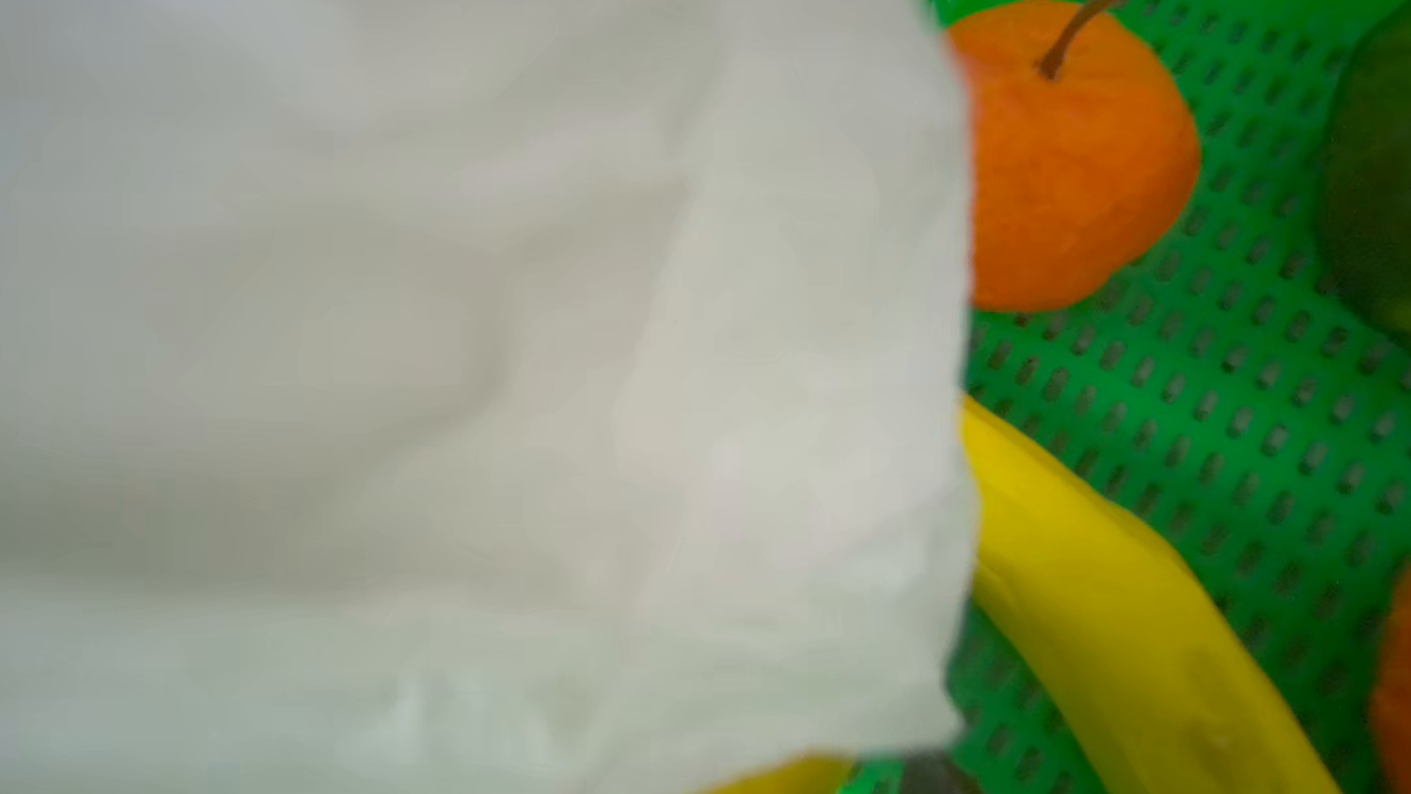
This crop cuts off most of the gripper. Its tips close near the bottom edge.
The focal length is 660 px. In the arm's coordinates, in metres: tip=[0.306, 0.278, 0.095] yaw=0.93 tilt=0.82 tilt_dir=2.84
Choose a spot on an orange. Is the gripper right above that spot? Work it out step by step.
Orange: at (1087, 153)
Where the gripper would land: (726, 716)
Error right in the picture: about 0.079 m
Error up in the picture: about 0.096 m
Picture right, in the arm's axes = (cos(yaw), sin(yaw)) = (cos(0.93), sin(0.93)) = (0.598, 0.802)
Picture up, in the arm's axes = (-sin(yaw), cos(yaw)) = (-0.802, 0.598)
Move = error right * picture right + error up * picture up = 0.079 * (0.598, 0.802) + 0.096 * (-0.802, 0.598) = (-0.030, 0.121) m
Target = tip + move = (0.306, 0.278) + (-0.030, 0.121) = (0.276, 0.399) m
Length of the move = sqrt((-0.030)^2 + 0.121^2) = 0.125 m
Lined up (within 0.02 m)? 0.125 >= 0.02, so no
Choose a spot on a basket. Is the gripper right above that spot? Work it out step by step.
Basket: at (1298, 453)
Where the gripper would land: (726, 716)
Error right in the picture: about 0.120 m
Error up in the picture: about 0.050 m
Picture right, in the arm's axes = (cos(yaw), sin(yaw)) = (cos(0.93), sin(0.93)) = (0.598, 0.802)
Picture up, in the arm's axes = (-sin(yaw), cos(yaw)) = (-0.802, 0.598)
Move = error right * picture right + error up * picture up = 0.120 * (0.598, 0.802) + 0.050 * (-0.802, 0.598) = (0.032, 0.126) m
Target = tip + move = (0.306, 0.278) + (0.032, 0.126) = (0.338, 0.404) m
Length of the move = sqrt(0.032^2 + 0.126^2) = 0.130 m
Lined up (within 0.02 m)? 0.130 >= 0.02, so no
